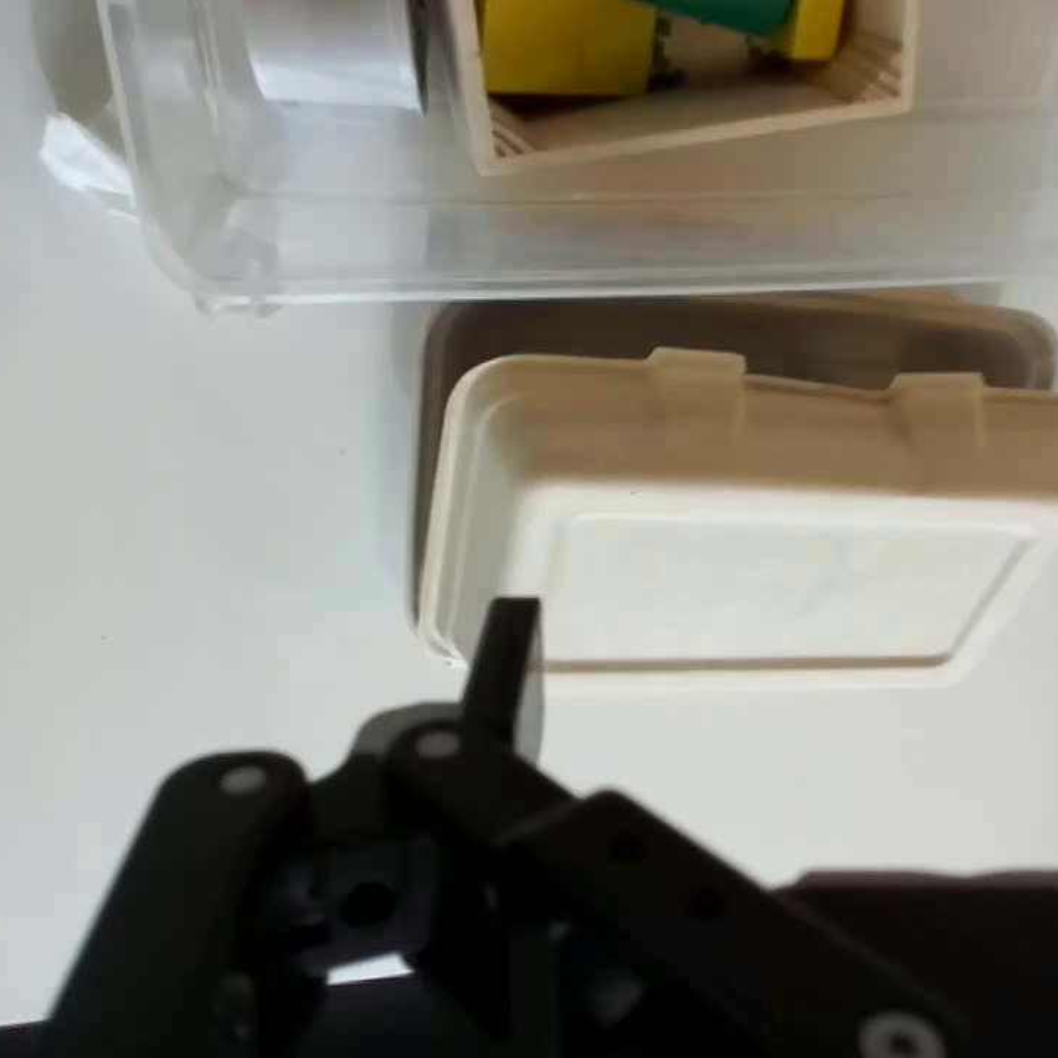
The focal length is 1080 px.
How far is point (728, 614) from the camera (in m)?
0.370
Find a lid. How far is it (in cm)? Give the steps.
Pixel: (766, 531)
Opposite edges: (431, 501), (1049, 553)
Size in pixels = √((1049 − 431)² + (553 − 501)²) = 620 px
Real size ≈ 20.9 cm
Distance from the camera = focal length × real size / size in pixels = 1080 × 20.9 / 620 = 36.4 cm
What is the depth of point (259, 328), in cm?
38.1
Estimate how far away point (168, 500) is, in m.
0.404
